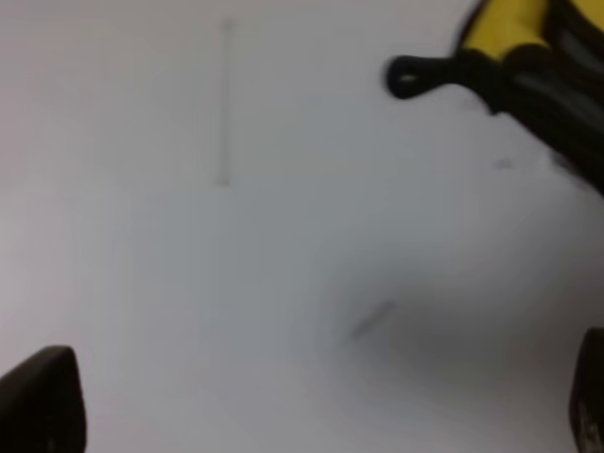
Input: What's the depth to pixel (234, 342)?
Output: ~31.4 cm.
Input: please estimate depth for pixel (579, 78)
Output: ~32.2 cm.
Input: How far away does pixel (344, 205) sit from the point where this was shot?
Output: ~32.5 cm.
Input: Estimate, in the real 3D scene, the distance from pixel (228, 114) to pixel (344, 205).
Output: ~7.4 cm.
